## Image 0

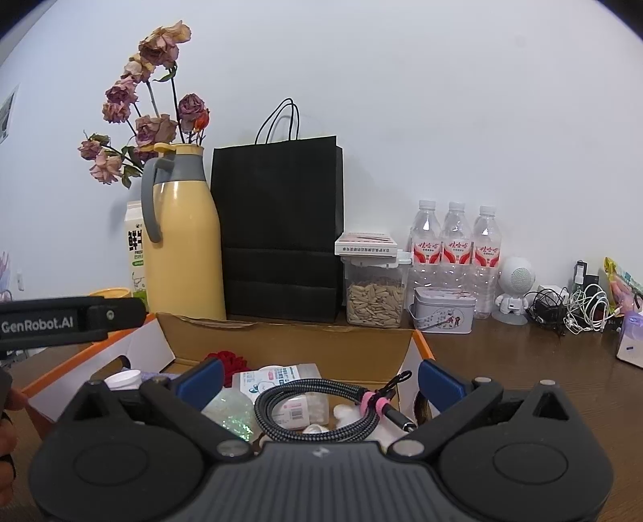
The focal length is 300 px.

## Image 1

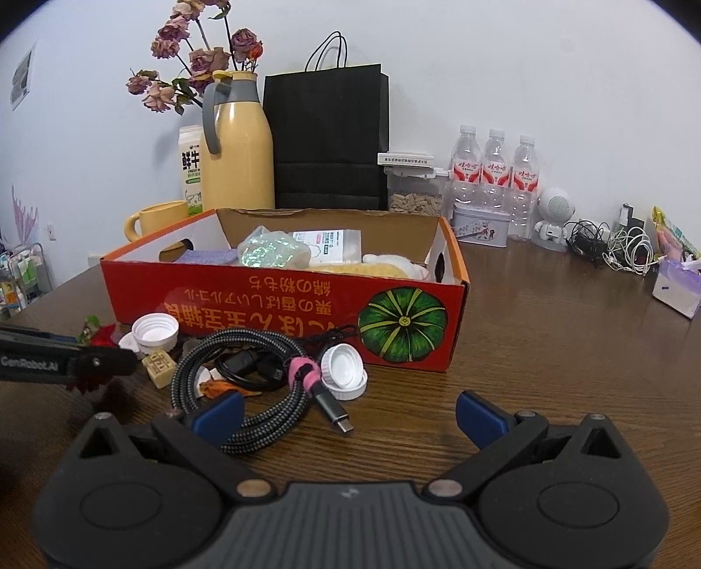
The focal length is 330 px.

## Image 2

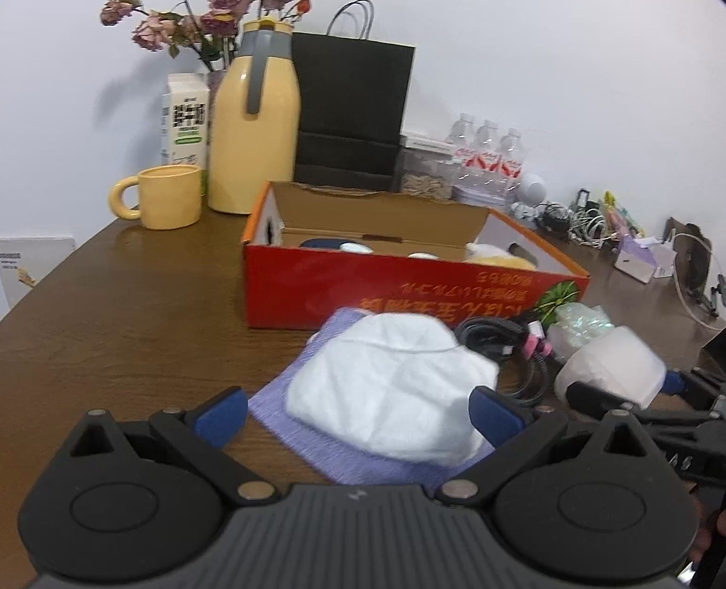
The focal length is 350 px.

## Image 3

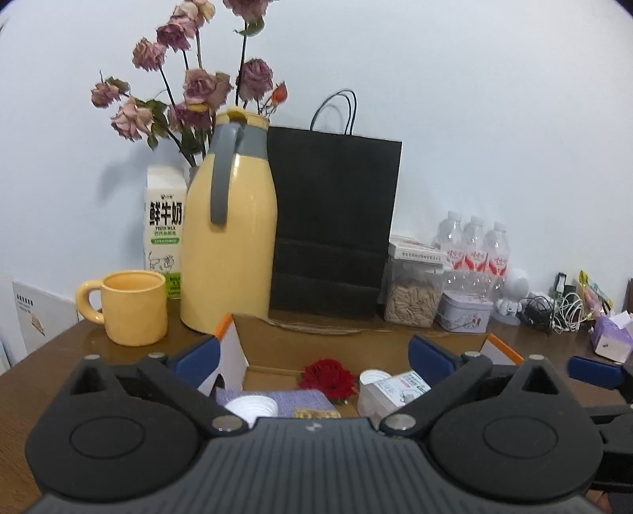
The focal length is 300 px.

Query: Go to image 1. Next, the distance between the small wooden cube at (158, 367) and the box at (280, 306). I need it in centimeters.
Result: 10.2 centimetres.
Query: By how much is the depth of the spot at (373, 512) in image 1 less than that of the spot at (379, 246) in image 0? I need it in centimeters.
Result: 40.3 centimetres.
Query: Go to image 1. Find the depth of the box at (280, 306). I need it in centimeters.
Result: 22.5 centimetres.
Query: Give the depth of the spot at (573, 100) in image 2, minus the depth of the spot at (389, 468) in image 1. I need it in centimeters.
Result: 52.4 centimetres.
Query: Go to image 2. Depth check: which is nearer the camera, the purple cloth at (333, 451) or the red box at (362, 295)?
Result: The purple cloth.
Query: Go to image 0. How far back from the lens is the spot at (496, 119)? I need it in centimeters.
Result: 48.1 centimetres.
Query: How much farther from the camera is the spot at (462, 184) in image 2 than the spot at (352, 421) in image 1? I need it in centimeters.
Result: 53.5 centimetres.
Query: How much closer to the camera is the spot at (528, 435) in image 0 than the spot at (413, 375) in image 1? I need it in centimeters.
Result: 17.8 centimetres.
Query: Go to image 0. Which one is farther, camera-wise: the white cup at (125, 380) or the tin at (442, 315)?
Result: The tin.
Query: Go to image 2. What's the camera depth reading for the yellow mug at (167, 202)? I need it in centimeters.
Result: 40.2 centimetres.
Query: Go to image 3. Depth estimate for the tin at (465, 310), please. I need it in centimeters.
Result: 50.8 centimetres.
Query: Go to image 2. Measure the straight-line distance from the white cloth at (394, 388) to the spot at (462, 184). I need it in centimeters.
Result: 65.6 centimetres.
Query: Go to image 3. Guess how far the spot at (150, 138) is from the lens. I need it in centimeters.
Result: 41.3 centimetres.
